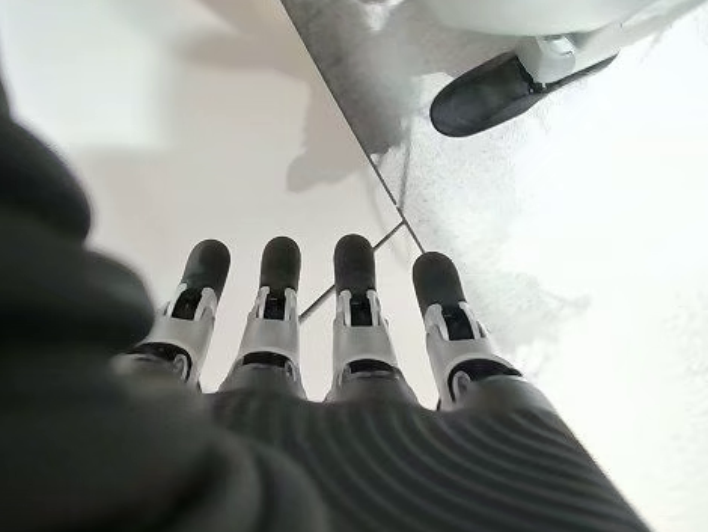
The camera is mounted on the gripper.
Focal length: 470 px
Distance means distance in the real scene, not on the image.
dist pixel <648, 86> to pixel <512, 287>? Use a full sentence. From pixel <648, 86> to pixel <512, 287> it is 24.0 centimetres.
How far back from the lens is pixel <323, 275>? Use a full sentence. The depth of pixel <323, 275> is 36.7 centimetres.
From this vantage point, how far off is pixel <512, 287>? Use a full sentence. In camera coordinates, pixel <512, 287> has a depth of 57.5 centimetres.
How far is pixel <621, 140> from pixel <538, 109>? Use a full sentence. Measured point to point, pixel <621, 140> and pixel <538, 109> are 8.5 centimetres apart.
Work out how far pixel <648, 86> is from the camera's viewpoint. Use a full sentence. As far as I can tell, pixel <648, 86> is 52.1 centimetres from the camera.
